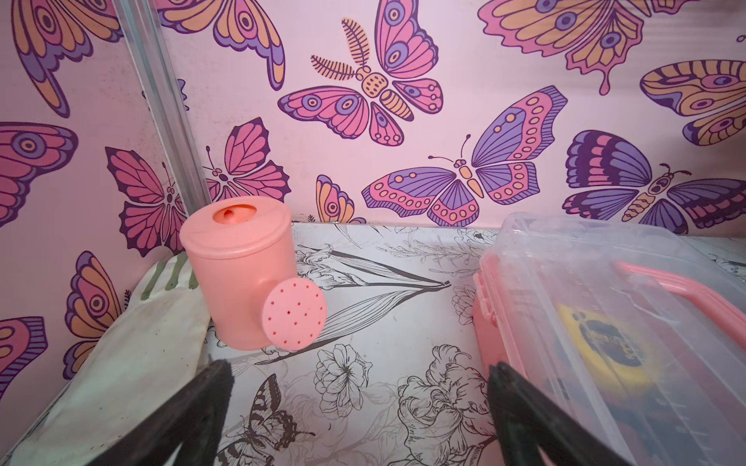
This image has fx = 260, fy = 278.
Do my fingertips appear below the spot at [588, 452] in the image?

no

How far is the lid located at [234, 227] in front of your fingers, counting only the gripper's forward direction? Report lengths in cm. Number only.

13.7

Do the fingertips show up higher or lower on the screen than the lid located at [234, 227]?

lower

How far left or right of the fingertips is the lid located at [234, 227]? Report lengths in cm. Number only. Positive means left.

10.8

